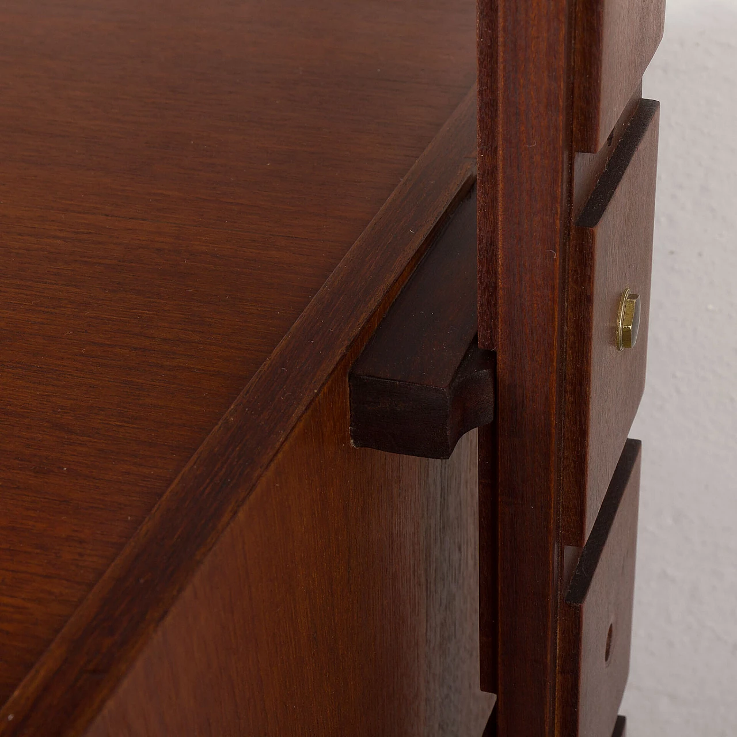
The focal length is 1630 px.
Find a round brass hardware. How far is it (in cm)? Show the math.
Position in the image: (628, 320)
Endpoints: (623, 350), (629, 289)
Span in pixels = √((629 − 623)² + (350 − 289)²) = 61 px
Actual span ≈ 1.2 cm
Distance from the camera = focal length × actual span ÷ span in pixels = 1630 × 1.2 ÷ 61 = 32.1 cm
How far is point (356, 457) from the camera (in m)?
0.309
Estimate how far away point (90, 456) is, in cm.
27.0
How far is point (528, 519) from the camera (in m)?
0.315
